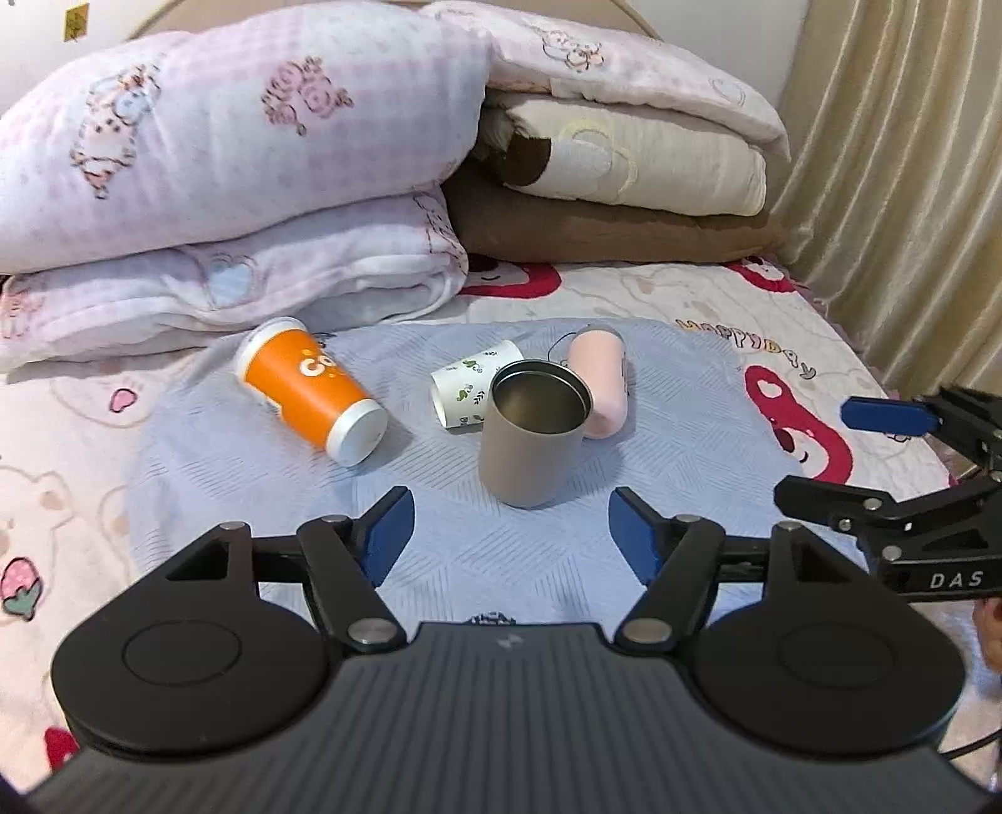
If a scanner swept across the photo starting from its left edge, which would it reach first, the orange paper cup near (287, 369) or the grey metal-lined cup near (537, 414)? the orange paper cup
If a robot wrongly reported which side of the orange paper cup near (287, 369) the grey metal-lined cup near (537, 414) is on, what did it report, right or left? left
